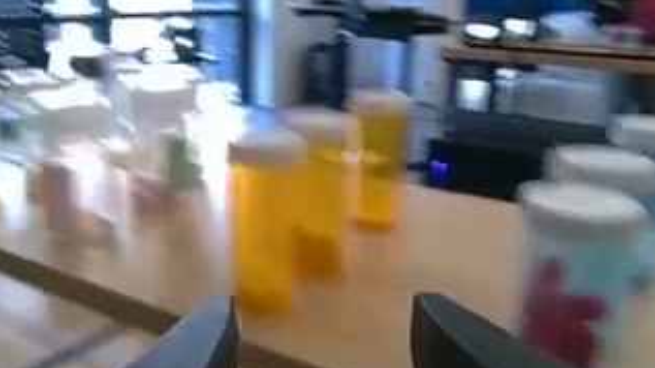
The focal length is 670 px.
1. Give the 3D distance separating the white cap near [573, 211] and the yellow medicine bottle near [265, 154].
0.094 m
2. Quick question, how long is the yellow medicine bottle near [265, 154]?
0.062 m
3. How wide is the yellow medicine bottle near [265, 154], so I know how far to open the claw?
0.020 m
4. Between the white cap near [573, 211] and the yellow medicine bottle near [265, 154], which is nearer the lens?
The white cap
